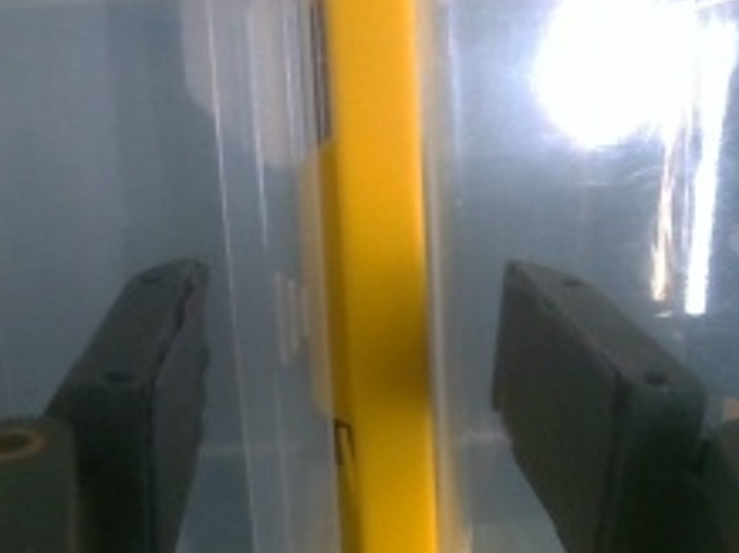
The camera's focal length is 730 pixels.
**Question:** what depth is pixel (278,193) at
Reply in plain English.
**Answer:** The camera is 10 centimetres from pixel (278,193).

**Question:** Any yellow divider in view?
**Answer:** yep

